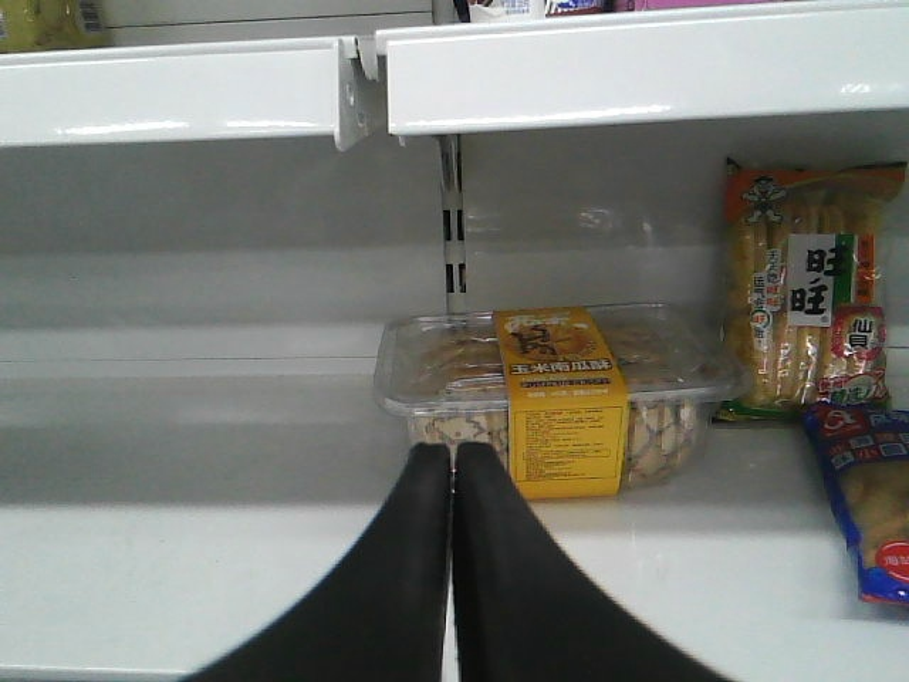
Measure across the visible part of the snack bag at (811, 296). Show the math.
Physical size ≈ 17.7 cm
Opposite edges: (808, 404), (816, 171)
Size in pixels = √((816 - 808)² + (404 - 171)²) = 233 px
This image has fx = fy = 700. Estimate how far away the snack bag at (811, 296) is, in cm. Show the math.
Depth = focal length · physical size / size in pixels = 700 · 17.7 / 233 = 53.2 cm
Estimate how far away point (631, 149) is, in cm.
57.3
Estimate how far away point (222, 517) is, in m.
0.476
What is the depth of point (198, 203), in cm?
62.5
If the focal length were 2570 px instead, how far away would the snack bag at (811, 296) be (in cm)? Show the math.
Depth = focal length · physical size / size in pixels = 2570 · 17.7 / 233 = 195.2 cm
